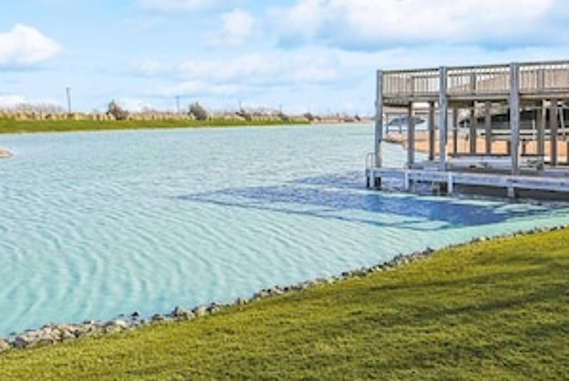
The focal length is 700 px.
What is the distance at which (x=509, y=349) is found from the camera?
539 cm

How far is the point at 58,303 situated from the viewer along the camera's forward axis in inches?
364

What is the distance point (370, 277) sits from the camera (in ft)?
28.8

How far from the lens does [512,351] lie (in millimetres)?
5358

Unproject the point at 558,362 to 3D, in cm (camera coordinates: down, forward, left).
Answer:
(115, 516, -184)

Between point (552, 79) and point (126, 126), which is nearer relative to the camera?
point (552, 79)

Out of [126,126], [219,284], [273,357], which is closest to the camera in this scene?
[273,357]

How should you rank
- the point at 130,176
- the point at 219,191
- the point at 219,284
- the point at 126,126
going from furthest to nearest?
the point at 126,126 > the point at 130,176 > the point at 219,191 > the point at 219,284

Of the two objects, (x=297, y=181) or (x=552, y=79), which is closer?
(x=552, y=79)

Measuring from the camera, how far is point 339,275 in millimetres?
10551

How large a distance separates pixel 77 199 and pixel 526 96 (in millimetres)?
12559

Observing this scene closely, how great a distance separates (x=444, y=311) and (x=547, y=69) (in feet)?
46.1

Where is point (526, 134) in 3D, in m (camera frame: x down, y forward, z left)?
(-1.78, 22.48, -7.35)

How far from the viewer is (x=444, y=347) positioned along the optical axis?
5461 millimetres

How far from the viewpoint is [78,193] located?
68.1ft

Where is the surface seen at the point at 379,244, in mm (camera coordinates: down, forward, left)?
(961, 13153, -1686)

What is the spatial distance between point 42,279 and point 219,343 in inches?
222

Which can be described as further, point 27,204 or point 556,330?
point 27,204

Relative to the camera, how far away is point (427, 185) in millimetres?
21777

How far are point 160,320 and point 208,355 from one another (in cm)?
237

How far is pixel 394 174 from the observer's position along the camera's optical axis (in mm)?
21947

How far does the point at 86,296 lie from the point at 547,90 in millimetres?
13716

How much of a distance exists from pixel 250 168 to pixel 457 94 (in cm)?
1089
